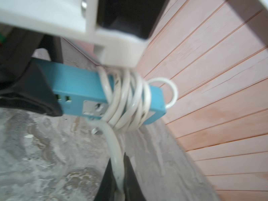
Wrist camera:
Question: Which of the two, the spot at (151, 185) or the power strip at (77, 87), is further from the camera?
A) the spot at (151, 185)
B) the power strip at (77, 87)
Answer: A)

Question: Which one's nearer, the spot at (208, 186) or the spot at (250, 67)?
A) the spot at (208, 186)
B) the spot at (250, 67)
Answer: B)

Question: So how far away from us is the spot at (205, 60) in this picture?
A) 582 mm
B) 377 mm
Answer: B)

Question: How much distance lies between the spot at (169, 139) and the power strip at (77, 87), point to point?
A) 217 mm
B) 427 mm
Answer: B)

Question: Depth of the spot at (169, 139) from the viewer?
A) 234 mm
B) 448 mm
Answer: B)

Question: How far is the spot at (208, 186) to the spot at (151, 185)?
A) 285 mm
B) 1021 mm
C) 539 mm
Answer: A)

Question: I'm wondering how far the spot at (183, 186) is from the spot at (205, 60).
A) 177 mm
B) 796 mm
C) 375 mm
D) 1691 mm
Answer: C)

